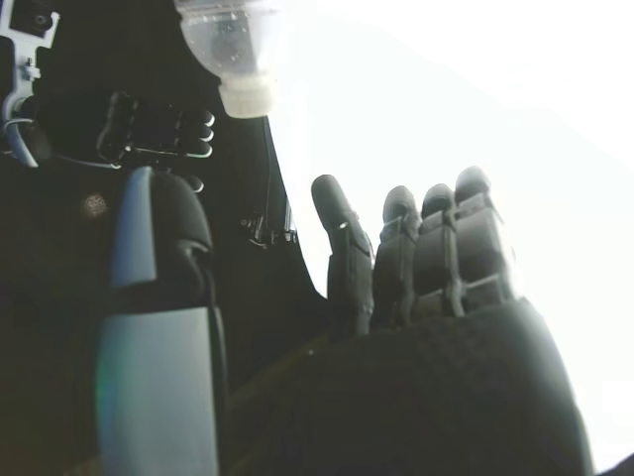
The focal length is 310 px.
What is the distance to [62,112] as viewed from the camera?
0.308 m

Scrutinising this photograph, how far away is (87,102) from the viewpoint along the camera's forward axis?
0.313 m

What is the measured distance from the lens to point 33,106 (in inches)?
11.76

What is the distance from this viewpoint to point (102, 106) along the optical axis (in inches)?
12.40

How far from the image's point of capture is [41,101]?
0.993 feet

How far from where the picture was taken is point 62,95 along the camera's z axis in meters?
0.313
